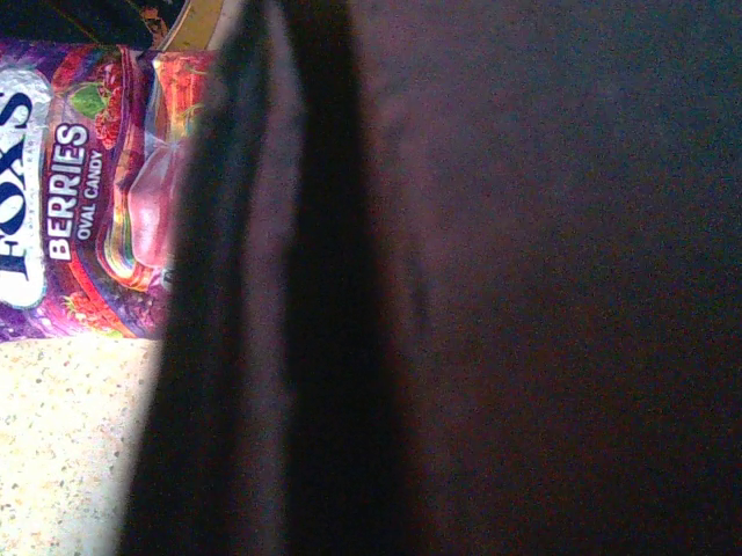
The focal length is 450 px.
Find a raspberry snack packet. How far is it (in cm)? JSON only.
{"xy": [99, 118], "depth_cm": 17.6}
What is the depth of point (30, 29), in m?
0.200
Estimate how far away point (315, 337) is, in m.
0.175
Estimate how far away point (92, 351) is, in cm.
21.0
